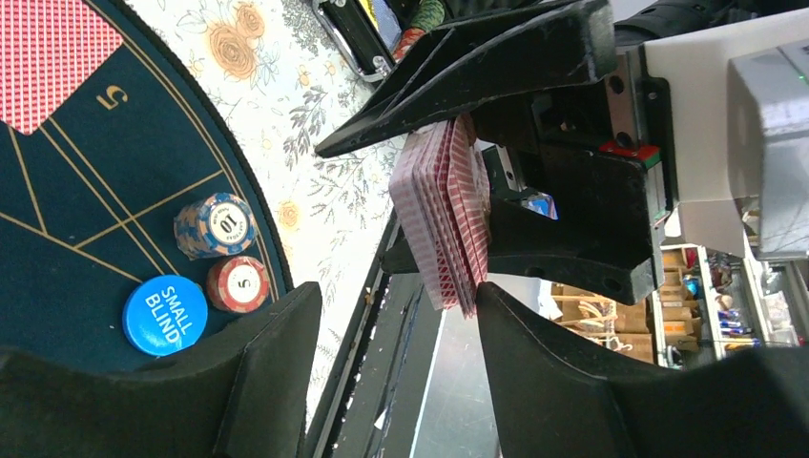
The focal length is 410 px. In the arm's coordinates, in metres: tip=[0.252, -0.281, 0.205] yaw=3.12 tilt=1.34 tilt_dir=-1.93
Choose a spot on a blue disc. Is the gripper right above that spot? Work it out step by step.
Blue disc: at (167, 304)
Where the gripper would land: (400, 285)
Offset right in the image ≈ 0.006 m (measured parallel to the ground, though from here the point appears left of the landing spot)
Offset up in the image ≈ 0.005 m (measured parallel to the ground, though from here the point appears below the landing spot)
Image right, in the arm's axes = (cos(yaw), sin(yaw)) = (cos(3.12), sin(3.12)) = (-1.000, 0.022)
Image up, in the arm's axes = (-sin(yaw), cos(yaw)) = (-0.022, -1.000)
Move = offset right × image right + offset up × image up = 0.006 × (-1.000, 0.022) + 0.005 × (-0.022, -1.000) = (-0.006, -0.005) m
Goal = tip + move = (0.252, -0.281) + (-0.006, -0.005) = (0.246, -0.286) m
Distance to move = √((-0.006)² + (-0.005)²) = 0.008 m
Lined up (within 0.02 m)? 0.008 < 0.02, so yes
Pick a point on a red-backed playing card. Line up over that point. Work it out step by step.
Red-backed playing card: at (60, 40)
Where the gripper would land: (400, 285)
Offset right in the image ≈ -0.077 m
Offset up in the image ≈ 0.145 m
Image right, in the arm's axes = (cos(yaw), sin(yaw)) = (cos(3.12), sin(3.12)) = (-1.000, 0.022)
Image up, in the arm's axes = (-sin(yaw), cos(yaw)) = (-0.022, -1.000)
Move = offset right × image right + offset up × image up = -0.077 × (-1.000, 0.022) + 0.145 × (-0.022, -1.000) = (0.074, -0.147) m
Goal = tip + move = (0.252, -0.281) + (0.074, -0.147) = (0.326, -0.428) m
Distance to move = √(0.074² + (-0.147)²) = 0.165 m
Lined up before moving (within 0.02 m)? 0.165 ≥ 0.02, so no
